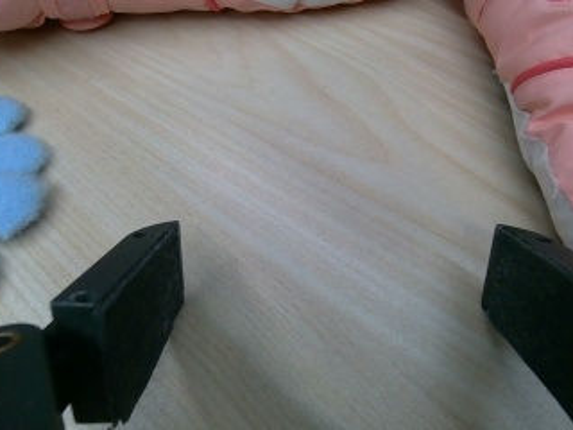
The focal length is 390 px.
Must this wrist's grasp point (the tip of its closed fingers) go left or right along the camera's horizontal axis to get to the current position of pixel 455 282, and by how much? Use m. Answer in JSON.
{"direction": "right", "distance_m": 0.035}

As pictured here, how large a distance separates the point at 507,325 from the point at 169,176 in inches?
3.96

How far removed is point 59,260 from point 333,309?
78mm

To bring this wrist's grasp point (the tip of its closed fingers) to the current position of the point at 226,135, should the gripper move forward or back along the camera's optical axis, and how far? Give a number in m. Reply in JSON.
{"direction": "forward", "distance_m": 0.019}

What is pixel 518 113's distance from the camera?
0.11 m

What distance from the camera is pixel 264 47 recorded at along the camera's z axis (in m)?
0.15

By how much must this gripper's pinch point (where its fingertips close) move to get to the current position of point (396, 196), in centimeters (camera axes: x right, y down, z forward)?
(2.3, -1.2, 0.7)

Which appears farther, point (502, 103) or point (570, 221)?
point (502, 103)

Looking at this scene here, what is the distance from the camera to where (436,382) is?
0.09 metres

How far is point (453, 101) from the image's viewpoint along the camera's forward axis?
0.14m

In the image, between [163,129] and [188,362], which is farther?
[163,129]

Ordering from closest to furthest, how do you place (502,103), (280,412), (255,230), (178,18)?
1. (280,412)
2. (255,230)
3. (502,103)
4. (178,18)

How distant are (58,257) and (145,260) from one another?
0.06 metres

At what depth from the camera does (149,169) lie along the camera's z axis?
0.410 feet

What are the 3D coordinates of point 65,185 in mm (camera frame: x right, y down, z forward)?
(-69, -9, 122)

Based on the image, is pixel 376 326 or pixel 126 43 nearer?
pixel 376 326

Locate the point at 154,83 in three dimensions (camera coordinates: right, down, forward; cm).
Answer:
(-4.8, -4.8, 14.3)

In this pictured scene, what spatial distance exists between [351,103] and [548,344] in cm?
9.6

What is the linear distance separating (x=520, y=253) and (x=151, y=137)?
4.42 inches

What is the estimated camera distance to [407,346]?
98mm

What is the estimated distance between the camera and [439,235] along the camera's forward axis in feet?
0.37

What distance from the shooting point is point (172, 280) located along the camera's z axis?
85 mm

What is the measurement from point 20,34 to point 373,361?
0.18 meters

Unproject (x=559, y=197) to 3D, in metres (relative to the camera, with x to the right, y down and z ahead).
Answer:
(0.070, -0.004, 0.098)

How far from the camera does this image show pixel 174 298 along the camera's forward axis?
89 millimetres

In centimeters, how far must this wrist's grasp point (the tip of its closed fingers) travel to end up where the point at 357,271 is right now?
1.3

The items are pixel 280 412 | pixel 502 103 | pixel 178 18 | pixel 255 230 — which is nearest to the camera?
pixel 280 412
